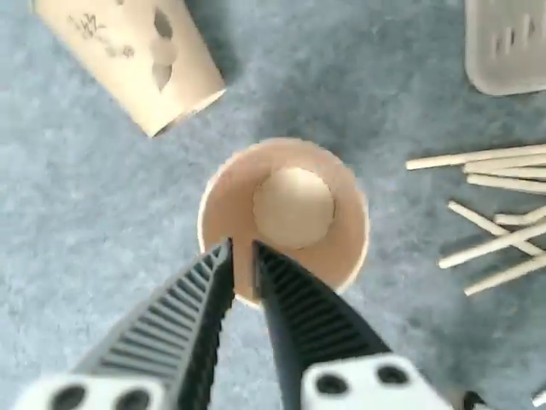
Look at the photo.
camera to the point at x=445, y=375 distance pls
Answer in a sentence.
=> The point at x=445, y=375 lies at roughly 26.6cm from the camera.
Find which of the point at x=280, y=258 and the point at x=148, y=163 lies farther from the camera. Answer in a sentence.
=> Seen from the camera, of the point at x=280, y=258 and the point at x=148, y=163 the further one is the point at x=148, y=163.
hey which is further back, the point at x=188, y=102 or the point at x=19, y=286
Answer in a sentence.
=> Looking at the point at x=188, y=102 and the point at x=19, y=286, the one further back is the point at x=19, y=286.
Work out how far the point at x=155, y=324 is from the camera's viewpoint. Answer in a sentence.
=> The estimated depth of the point at x=155, y=324 from the camera is 9.3cm.
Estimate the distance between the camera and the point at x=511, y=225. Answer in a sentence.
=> In this image, the depth of the point at x=511, y=225 is roughly 23.0cm.
